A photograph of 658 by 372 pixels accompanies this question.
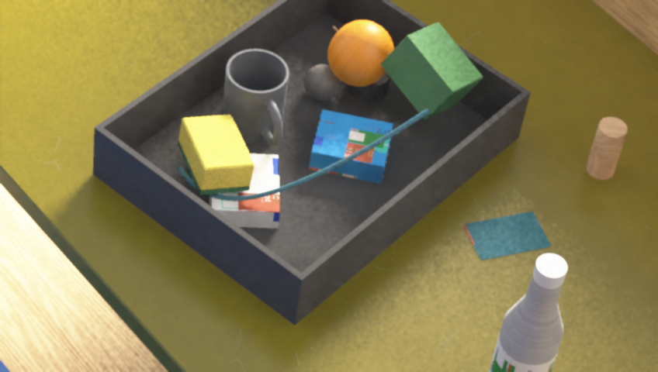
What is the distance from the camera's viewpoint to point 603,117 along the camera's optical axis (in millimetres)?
2339

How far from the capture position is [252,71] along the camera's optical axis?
225.1cm

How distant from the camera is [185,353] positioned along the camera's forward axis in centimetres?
203.2

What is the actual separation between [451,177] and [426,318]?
0.183 m

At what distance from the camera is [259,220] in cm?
214.6

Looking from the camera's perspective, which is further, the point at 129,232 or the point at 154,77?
the point at 154,77

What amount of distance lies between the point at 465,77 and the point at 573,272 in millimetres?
253

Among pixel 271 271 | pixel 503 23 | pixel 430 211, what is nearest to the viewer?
pixel 271 271

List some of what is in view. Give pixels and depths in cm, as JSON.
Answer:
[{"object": "mug", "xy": [256, 94], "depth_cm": 218.4}, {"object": "card", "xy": [507, 235], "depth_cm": 219.2}]

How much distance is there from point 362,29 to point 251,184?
0.753ft

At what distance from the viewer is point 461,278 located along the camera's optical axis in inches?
84.36

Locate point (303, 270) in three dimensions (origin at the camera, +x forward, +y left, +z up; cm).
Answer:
(212.2, 2.7, -9.1)

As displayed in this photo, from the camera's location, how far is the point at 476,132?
219.2 cm

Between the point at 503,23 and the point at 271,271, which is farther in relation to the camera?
the point at 503,23

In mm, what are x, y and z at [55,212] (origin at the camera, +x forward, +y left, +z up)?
(2142, 298, -29)

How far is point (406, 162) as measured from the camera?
7.376 ft

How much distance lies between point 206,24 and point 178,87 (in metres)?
0.178

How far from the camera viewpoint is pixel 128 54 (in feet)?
7.616
